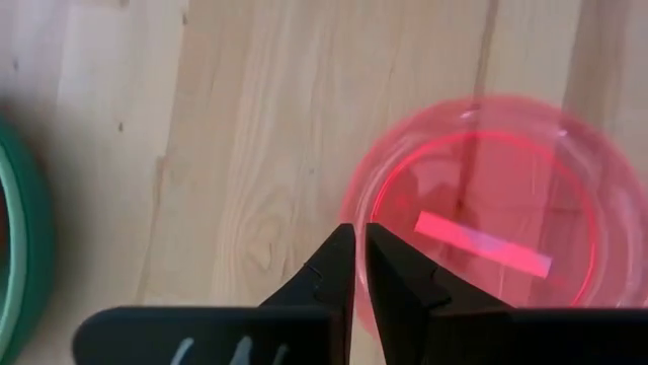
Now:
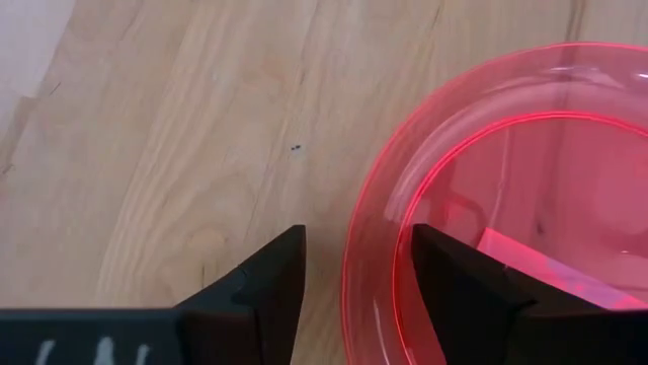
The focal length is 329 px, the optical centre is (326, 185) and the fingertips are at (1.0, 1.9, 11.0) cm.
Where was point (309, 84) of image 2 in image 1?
[316, 129]
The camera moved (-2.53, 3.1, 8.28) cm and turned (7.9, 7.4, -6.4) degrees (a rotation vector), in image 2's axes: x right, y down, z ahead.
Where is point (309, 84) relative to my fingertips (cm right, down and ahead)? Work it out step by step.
Same point in image 1: (316, 129)
Lens distortion: small
With the camera's turn undone = (316, 129) rotated by (-7.9, -7.4, 6.4) degrees = (277, 171)
Parallax in y = 171 - 84 = 87 px
Pixels from centre = 171 - 185 = -14 px
Depth = (focal length · move down - pixels from centre · move ahead) / parallax = (329 · 3.1 - (-14) · 8.28) / 87 = (1019.9 - (-115.92)) / 87 = 1135.82 / 87 = 13.1 cm
Right of the camera = (x - centre x) · depth / focal length = (309 - 326) · 13.1 / 329 = -0.7 cm
Down from the camera = (y - centre y) · depth / focal length = (84 - 185) · 13.1 / 329 = -4.0 cm
Offset = (right, down, depth) - fingertips = (-0.7, -4.0, 13.1) - (1.0, 1.9, 11.0) = (-1.7, -5.9, 2.1) cm
Between the fingers? no
